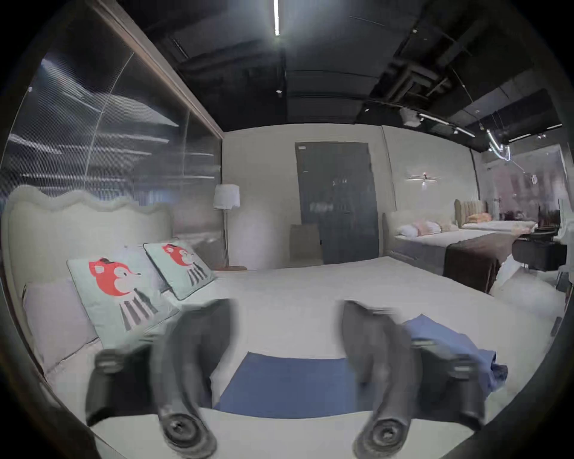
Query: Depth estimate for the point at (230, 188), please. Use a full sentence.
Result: The point at (230, 188) is at a depth of 83.9 inches.
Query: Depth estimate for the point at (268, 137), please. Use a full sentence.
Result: The point at (268, 137) is at a depth of 112.4 inches.
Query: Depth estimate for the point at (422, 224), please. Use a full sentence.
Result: The point at (422, 224) is at a depth of 92.8 inches.
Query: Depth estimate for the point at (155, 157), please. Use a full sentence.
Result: The point at (155, 157) is at a depth of 46.6 inches.
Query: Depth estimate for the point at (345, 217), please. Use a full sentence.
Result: The point at (345, 217) is at a depth of 114.4 inches.
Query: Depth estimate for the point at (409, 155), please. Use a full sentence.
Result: The point at (409, 155) is at a depth of 110.3 inches.
